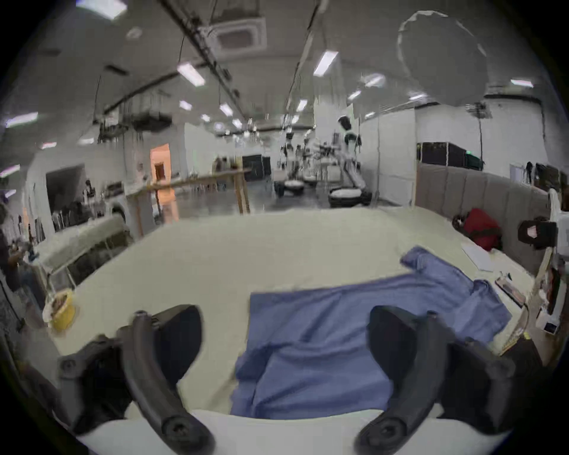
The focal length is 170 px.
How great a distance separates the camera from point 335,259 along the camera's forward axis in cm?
54.4

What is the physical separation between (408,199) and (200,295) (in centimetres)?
316.1

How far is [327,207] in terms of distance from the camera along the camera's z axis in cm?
296.1

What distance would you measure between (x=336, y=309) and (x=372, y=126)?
12.883 feet

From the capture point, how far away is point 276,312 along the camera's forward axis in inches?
13.72

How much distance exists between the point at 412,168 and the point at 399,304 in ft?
9.324

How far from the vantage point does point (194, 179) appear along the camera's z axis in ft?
5.642

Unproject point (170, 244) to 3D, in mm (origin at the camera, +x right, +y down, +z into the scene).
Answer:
(-597, 86, 751)

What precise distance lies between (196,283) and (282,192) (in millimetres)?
3545

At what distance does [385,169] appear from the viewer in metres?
2.839

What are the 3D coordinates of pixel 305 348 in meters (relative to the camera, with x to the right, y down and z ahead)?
(0.039, 0.222, 0.259)

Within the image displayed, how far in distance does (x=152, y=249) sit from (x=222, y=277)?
0.544m

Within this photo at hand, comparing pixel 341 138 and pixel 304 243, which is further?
pixel 341 138

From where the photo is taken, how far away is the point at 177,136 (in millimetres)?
5289

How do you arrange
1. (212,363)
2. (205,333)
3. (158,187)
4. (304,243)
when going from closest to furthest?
(212,363), (205,333), (304,243), (158,187)

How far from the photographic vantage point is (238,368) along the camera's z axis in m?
0.223

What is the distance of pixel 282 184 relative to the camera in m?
3.792

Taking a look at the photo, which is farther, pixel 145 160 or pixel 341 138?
pixel 145 160

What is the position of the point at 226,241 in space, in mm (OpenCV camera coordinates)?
(-268, 62, 744)

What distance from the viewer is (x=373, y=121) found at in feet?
9.284

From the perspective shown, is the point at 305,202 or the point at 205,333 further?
the point at 305,202

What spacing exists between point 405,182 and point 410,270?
9.012 feet

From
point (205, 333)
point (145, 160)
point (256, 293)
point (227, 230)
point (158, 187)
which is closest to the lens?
point (205, 333)
